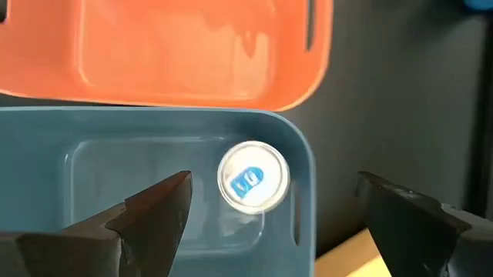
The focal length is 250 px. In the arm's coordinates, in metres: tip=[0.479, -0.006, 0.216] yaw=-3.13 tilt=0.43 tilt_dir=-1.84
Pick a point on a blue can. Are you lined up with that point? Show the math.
Blue can: pixel (253, 177)
Where the gripper would land: (250, 169)
Gap right in the picture ~ 0.001 m
Gap up in the picture ~ -0.006 m
Picture right, in the arm's axes = (cos(yaw), sin(yaw)) = (cos(-3.13), sin(-3.13)) = (-1.000, -0.012)
Picture up, in the arm's axes = (-sin(yaw), cos(yaw)) = (0.012, -1.000)
Move = gap right * picture right + gap up * picture up = 0.001 * (-1.000, -0.012) + (-0.006) * (0.012, -1.000) = (-0.001, 0.006) m
Target = tip + move = (0.479, -0.006) + (-0.001, 0.006) = (0.478, 0.000) m
Length of the move = sqrt((-0.001)**2 + 0.006**2) = 0.006 m
Lined up (within 0.02 m)? 0.006 < 0.02, so yes
